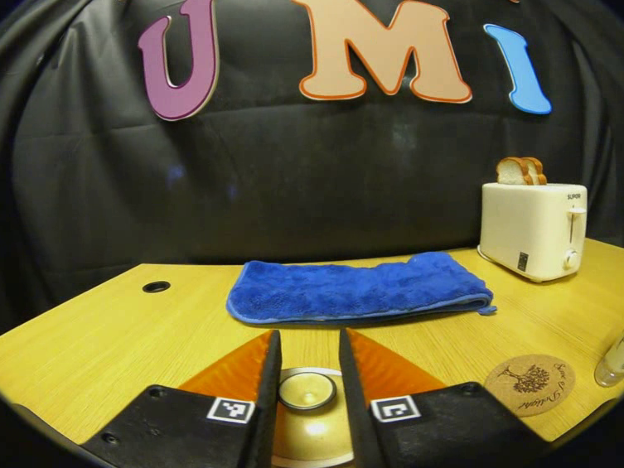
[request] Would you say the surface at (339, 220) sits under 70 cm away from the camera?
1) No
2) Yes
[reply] 2
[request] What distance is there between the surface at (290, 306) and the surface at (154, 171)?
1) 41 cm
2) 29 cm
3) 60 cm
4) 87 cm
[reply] 1
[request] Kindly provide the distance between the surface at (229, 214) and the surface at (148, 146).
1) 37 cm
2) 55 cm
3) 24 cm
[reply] 3
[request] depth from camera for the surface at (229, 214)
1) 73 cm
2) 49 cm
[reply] 2
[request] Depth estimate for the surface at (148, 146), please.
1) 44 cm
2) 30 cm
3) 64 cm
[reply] 1
